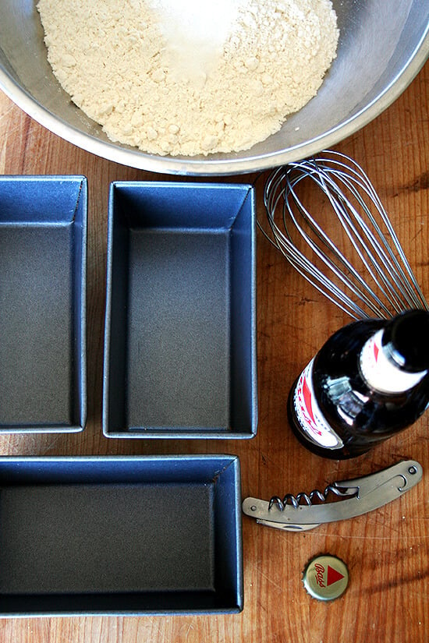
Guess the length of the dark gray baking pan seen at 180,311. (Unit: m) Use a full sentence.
The span of the dark gray baking pan seen at 180,311 along its longest direction is 0.170 metres.

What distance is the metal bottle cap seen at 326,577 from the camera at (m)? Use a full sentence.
Along the camera's viewing axis, the metal bottle cap seen at 326,577 is 0.593 metres out.

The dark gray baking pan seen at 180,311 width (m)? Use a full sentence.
The dark gray baking pan seen at 180,311 has a width of 0.098 metres.

